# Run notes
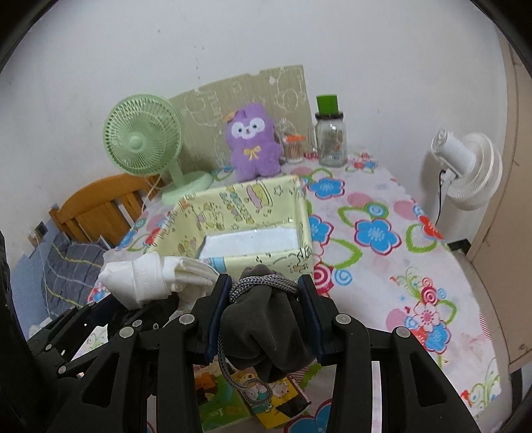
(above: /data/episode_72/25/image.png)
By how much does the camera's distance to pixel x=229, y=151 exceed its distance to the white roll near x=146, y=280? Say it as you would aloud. Fifty-two centimetres
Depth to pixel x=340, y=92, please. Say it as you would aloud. Forty-nine centimetres
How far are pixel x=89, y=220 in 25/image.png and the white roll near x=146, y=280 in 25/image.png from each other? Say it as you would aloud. One hundred nine centimetres
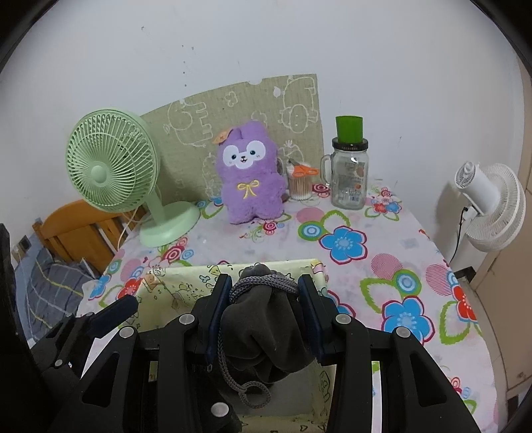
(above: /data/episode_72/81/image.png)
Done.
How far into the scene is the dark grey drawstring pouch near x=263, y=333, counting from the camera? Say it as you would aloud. Eight centimetres
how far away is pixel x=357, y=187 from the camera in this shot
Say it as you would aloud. Thirty-seven centimetres
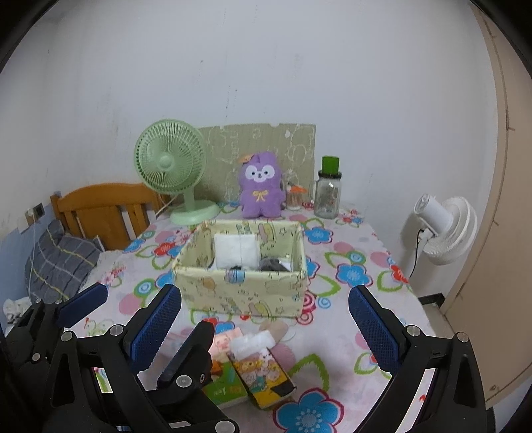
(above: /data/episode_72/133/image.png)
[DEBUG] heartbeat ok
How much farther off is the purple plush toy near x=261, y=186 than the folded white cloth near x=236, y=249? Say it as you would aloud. Twenty-two centimetres
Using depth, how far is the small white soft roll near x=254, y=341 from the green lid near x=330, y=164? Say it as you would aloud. Fifty centimetres
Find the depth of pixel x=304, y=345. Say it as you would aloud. Twenty-six centimetres
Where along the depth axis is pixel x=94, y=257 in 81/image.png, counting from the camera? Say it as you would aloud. Seventy-one centimetres
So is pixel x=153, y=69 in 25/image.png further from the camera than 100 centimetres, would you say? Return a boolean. False
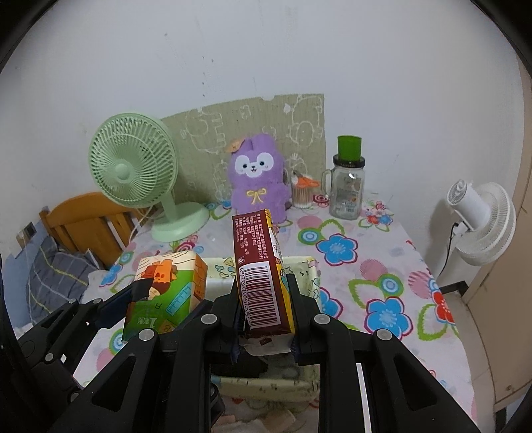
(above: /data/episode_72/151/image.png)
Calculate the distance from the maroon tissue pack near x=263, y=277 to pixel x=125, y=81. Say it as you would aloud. Sixty-nine centimetres
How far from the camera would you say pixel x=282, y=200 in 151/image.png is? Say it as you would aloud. Forty-six centimetres
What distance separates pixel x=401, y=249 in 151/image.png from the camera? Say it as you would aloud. Thirty-five centimetres
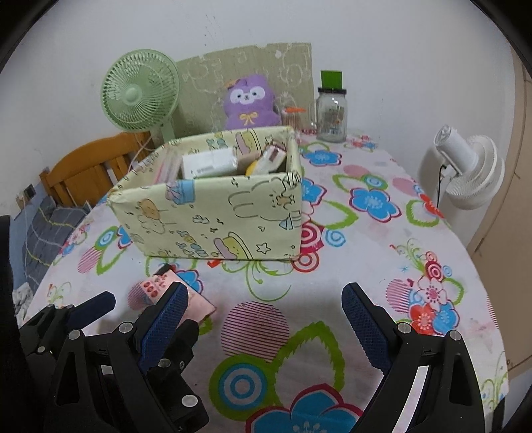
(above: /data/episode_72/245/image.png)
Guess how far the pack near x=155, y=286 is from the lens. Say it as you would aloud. Nineteen centimetres
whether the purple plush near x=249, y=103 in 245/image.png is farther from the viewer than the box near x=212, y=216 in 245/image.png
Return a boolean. True
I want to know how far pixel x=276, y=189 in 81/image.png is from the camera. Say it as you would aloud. Forty-one centimetres
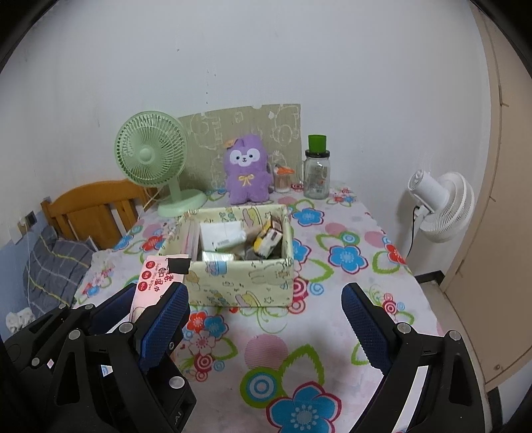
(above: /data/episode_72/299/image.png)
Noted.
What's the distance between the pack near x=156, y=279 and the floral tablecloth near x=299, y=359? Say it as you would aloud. Twenty centimetres
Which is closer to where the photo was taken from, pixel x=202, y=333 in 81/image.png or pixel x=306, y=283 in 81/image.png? Pixel x=202, y=333 in 81/image.png
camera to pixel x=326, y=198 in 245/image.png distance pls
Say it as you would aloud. Twenty-nine centimetres
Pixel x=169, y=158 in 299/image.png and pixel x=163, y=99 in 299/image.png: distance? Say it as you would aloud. Thirty centimetres
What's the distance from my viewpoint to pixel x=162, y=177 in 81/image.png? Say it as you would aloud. Fifty-two centimetres
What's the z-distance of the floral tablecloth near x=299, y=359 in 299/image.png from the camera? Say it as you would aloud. Twenty-two centimetres
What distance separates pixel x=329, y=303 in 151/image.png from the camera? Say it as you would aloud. Twenty-nine centimetres
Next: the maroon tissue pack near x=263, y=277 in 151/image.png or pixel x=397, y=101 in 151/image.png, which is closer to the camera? The maroon tissue pack near x=263, y=277 in 151/image.png
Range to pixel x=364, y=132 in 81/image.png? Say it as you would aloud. Forty-four centimetres
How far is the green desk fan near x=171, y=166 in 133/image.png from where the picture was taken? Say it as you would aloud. Forty-eight centimetres
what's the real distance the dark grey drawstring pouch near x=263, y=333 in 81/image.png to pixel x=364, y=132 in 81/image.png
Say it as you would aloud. Fifty-three centimetres
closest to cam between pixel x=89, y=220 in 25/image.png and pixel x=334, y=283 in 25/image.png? Pixel x=334, y=283 in 25/image.png
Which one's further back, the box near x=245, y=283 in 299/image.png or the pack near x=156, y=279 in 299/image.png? The box
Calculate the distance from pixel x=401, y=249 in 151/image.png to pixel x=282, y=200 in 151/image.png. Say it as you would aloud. Twenty-nine centimetres
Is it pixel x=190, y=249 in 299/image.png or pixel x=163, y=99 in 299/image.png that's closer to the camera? Pixel x=190, y=249 in 299/image.png
